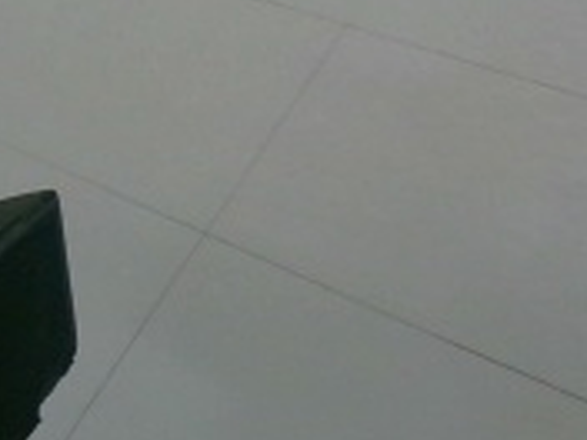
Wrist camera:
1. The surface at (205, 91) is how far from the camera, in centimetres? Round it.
25
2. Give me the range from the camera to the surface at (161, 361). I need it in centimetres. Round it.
21
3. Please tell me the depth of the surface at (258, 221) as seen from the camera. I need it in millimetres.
225
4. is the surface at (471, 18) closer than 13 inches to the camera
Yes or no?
yes
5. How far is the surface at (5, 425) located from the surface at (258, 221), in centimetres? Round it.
15
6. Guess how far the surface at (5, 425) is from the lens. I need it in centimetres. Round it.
8
